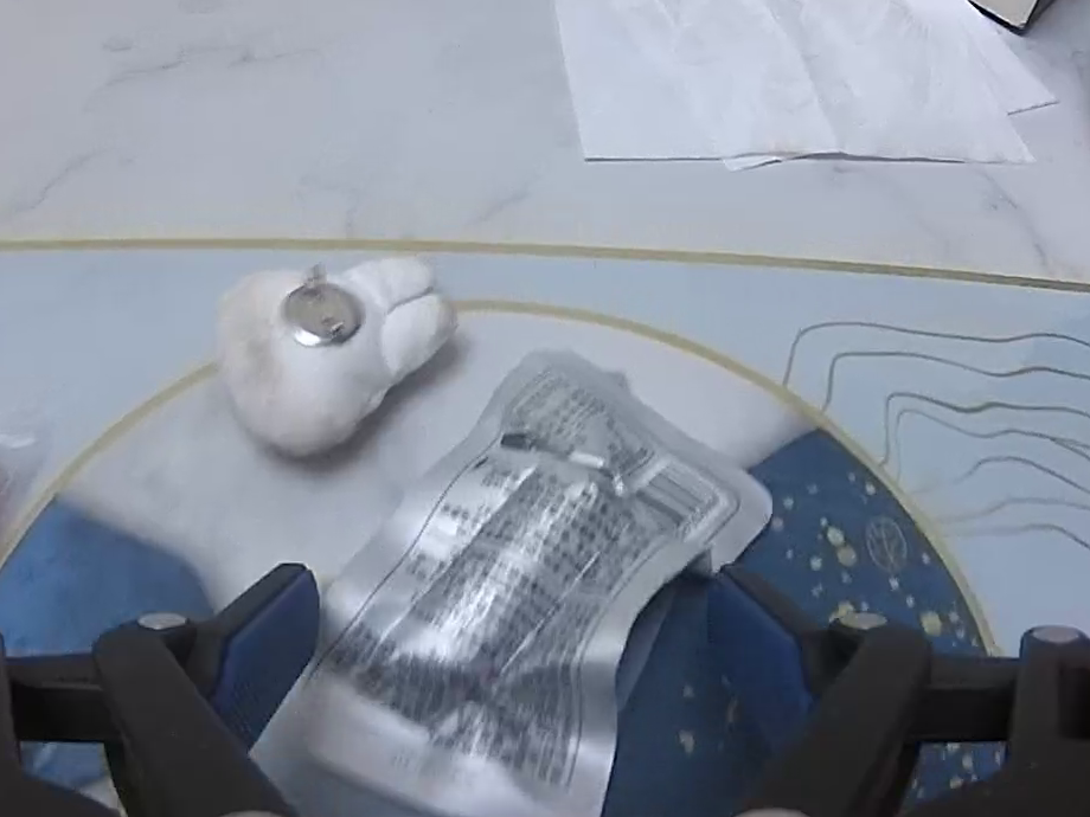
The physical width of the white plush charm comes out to 54 millimetres.
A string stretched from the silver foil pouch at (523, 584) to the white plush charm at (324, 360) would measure 66 millimetres.
